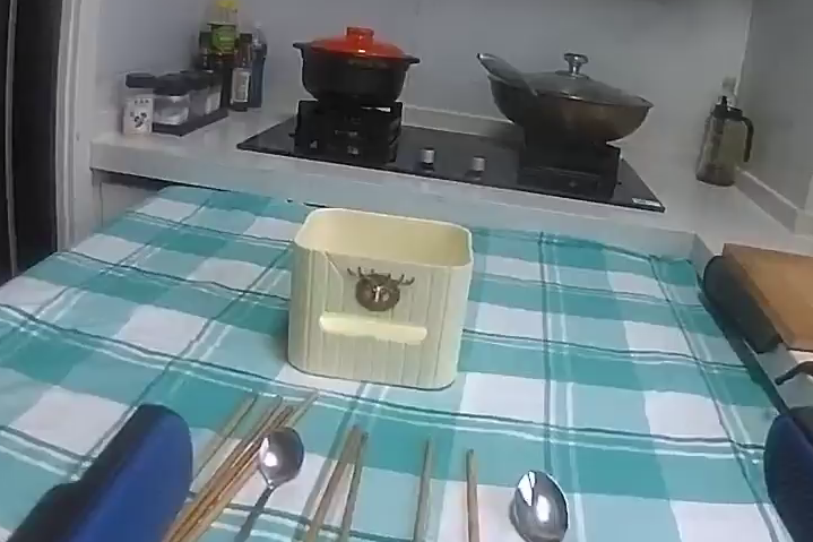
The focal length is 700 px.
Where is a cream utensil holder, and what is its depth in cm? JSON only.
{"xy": [377, 285], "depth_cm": 59.6}
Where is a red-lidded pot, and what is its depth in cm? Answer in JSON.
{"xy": [352, 70], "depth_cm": 126.6}
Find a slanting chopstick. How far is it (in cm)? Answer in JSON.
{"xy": [427, 438], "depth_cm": 55.1}
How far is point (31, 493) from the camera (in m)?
0.378
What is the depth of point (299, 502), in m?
0.445
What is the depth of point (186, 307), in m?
0.694
